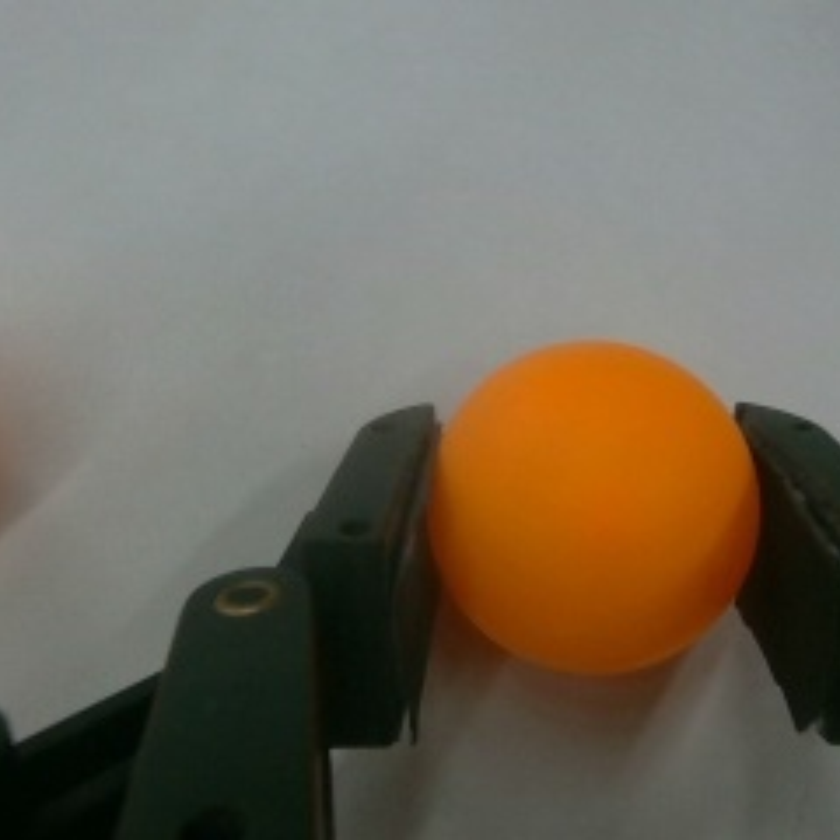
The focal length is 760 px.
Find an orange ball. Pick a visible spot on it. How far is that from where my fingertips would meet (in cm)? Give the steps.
Where the fingertips would meet: at (576, 470), depth ≈ 11.4 cm
Orange ball: at (596, 481), depth ≈ 6.9 cm
Ahead = object depth - fingertip depth = 6.9 - 11.4 = -4.5 cm
Right of the fingertips ≈ -0.2 cm
Down from the fingertips ≈ -0.2 cm
Total distance = √(ahead² + right² + down²) = √((-4.5)² + (-0.2)² + (-0.2)²) = 4.5 cm
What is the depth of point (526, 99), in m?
0.17
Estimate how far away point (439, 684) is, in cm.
10.1
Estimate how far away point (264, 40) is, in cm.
16.6
